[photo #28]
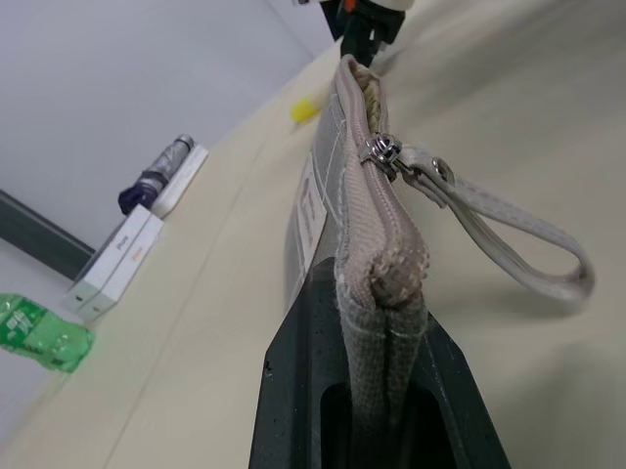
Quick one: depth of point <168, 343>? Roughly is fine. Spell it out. Three hundred ten millimetres
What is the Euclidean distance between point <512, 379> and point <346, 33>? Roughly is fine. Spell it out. Three hundred thirty millimetres
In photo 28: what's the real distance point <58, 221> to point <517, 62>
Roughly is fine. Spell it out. Nine hundred thirty-eight millimetres
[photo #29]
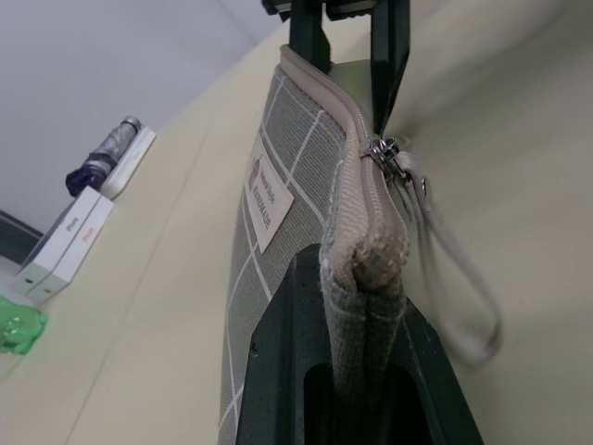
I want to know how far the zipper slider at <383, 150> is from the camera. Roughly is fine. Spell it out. Eighty-eight millimetres
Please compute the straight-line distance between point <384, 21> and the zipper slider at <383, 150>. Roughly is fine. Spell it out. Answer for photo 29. Ninety-four millimetres
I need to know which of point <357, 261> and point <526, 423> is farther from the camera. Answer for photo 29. Point <526, 423>
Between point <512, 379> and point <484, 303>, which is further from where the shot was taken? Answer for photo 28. Point <484, 303>
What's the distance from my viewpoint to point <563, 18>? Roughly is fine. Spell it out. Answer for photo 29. One hundred seventy-five millimetres
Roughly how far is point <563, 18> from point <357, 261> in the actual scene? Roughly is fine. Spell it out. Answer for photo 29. One hundred ninety-eight millimetres
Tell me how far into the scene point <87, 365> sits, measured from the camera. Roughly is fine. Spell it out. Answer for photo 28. Four hundred twenty-four millimetres
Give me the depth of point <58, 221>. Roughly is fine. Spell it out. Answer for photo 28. Eight hundred fifty-three millimetres
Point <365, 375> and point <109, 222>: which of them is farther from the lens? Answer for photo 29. Point <109, 222>
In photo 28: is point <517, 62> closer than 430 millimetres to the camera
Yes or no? Yes
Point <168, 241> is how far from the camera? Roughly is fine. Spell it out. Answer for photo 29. Three hundred forty-nine millimetres
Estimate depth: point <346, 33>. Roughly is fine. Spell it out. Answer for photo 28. Three hundred forty-eight millimetres
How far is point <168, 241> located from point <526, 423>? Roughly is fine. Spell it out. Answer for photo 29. Three hundred sixteen millimetres
